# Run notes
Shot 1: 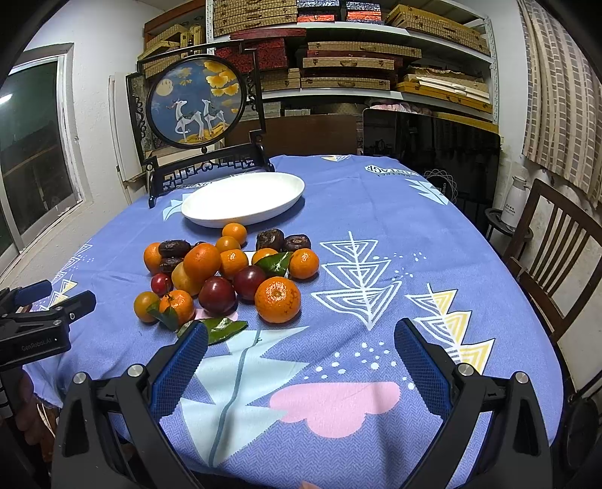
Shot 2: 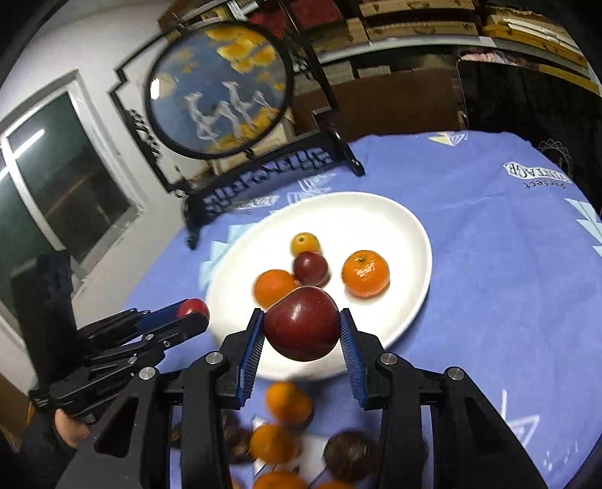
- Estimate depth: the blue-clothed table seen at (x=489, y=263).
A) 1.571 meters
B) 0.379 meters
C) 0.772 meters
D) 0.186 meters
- D) 0.186 meters
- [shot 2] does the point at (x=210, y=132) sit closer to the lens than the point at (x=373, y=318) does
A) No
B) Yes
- A) No
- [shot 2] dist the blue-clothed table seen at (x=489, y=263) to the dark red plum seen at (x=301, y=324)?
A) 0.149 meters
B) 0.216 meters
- B) 0.216 meters
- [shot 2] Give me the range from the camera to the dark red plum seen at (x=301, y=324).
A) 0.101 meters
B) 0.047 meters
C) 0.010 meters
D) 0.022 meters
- A) 0.101 meters
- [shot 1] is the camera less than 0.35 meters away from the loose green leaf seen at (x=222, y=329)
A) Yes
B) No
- A) Yes
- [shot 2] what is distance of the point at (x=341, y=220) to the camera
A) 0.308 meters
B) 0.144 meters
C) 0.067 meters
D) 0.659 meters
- A) 0.308 meters
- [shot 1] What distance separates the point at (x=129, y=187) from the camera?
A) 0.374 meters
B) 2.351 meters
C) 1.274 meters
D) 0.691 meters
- C) 1.274 meters
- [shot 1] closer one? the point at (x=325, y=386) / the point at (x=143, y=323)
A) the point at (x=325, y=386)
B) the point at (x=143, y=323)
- A) the point at (x=325, y=386)
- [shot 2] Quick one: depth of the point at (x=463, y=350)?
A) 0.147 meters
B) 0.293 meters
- A) 0.147 meters
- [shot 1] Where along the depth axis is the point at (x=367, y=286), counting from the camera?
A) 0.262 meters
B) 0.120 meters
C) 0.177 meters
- A) 0.262 meters
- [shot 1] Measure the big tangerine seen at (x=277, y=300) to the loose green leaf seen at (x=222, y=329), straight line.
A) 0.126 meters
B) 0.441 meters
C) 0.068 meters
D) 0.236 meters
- C) 0.068 meters
